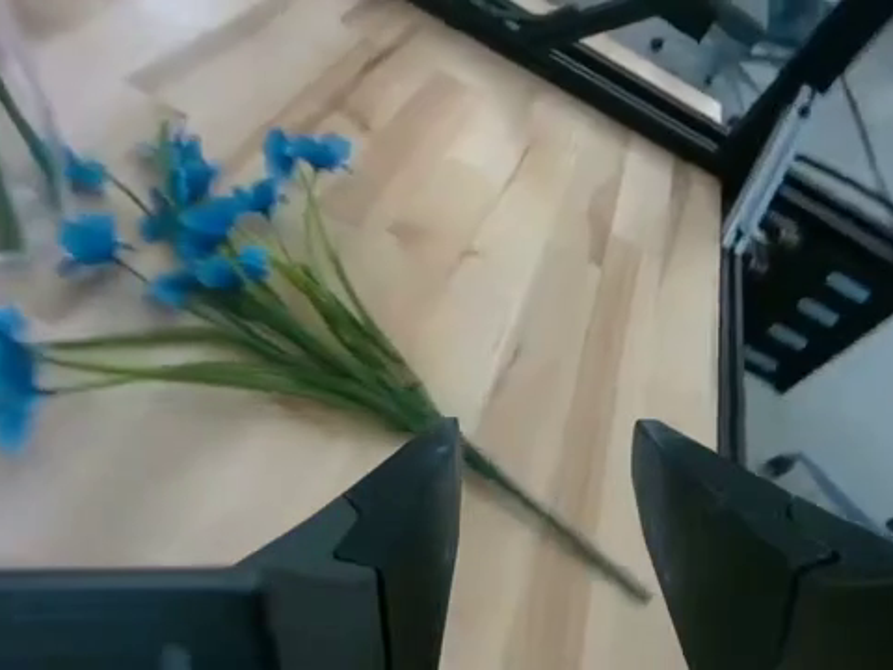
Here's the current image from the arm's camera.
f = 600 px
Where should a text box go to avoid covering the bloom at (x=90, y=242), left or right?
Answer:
right
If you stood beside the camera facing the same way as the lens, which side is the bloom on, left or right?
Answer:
left
